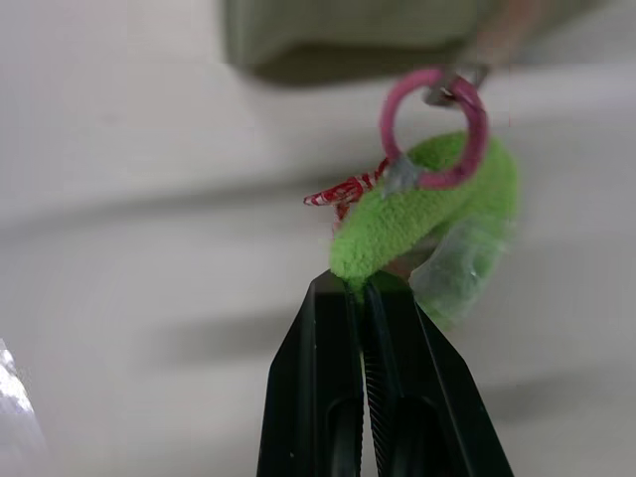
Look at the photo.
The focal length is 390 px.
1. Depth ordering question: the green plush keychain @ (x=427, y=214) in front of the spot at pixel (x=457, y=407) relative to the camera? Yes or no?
No.
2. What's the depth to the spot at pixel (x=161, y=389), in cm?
11.5 centimetres.
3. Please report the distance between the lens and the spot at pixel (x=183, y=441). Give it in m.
0.114 metres.
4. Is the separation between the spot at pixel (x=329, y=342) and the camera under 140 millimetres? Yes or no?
Yes.
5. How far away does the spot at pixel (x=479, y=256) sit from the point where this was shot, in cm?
10.2 centimetres.
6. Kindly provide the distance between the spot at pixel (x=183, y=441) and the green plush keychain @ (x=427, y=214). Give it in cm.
9.4 centimetres.
